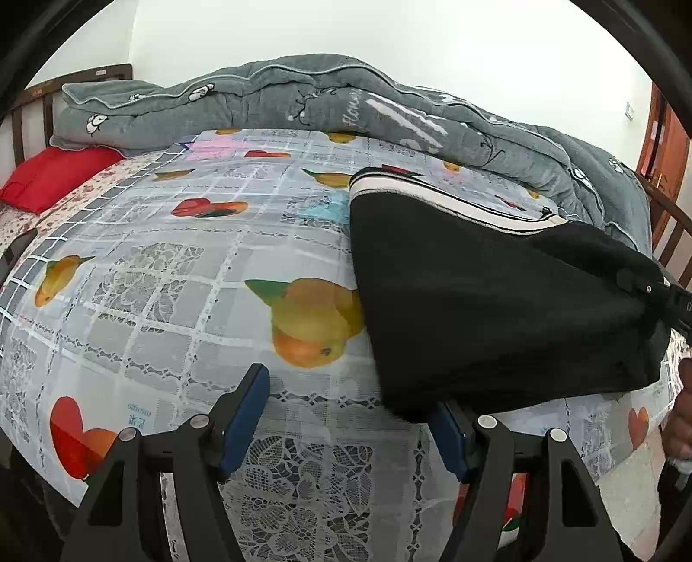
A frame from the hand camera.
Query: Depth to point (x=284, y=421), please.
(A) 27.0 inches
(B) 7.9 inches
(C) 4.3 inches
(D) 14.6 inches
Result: (C)
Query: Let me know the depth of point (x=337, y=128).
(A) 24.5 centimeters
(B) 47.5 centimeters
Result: (B)
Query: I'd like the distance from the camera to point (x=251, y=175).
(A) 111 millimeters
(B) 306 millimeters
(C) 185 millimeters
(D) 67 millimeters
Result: (B)
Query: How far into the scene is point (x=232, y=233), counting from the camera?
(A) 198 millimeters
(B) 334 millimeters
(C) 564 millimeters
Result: (A)
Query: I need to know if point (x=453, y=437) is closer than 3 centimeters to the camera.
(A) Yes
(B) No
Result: (B)
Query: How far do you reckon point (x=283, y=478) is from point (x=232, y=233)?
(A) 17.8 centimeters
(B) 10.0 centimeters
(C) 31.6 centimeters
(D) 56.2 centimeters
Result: (A)
